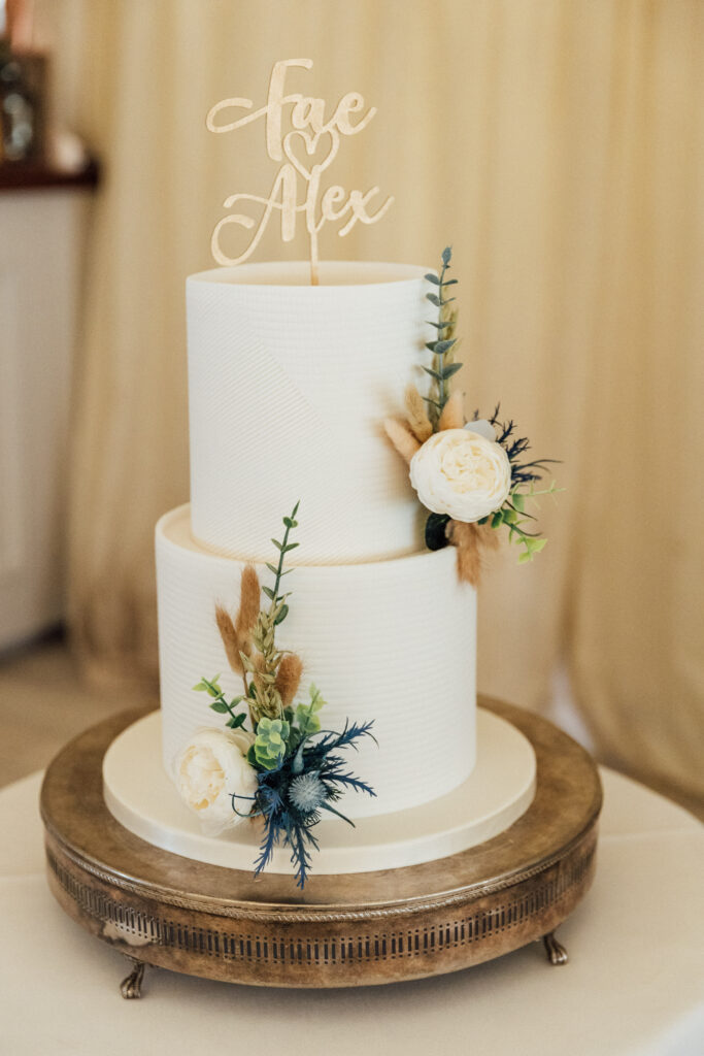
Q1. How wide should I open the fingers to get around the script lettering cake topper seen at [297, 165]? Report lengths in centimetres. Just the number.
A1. 13.1

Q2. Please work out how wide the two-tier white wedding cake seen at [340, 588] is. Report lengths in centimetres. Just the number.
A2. 20.4

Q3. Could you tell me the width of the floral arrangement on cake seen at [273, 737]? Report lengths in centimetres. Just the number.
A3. 11.5

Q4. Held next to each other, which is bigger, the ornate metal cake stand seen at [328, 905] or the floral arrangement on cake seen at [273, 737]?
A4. ornate metal cake stand

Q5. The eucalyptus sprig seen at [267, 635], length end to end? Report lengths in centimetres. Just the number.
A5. 13.8

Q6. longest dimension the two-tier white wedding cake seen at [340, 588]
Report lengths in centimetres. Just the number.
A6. 39.7

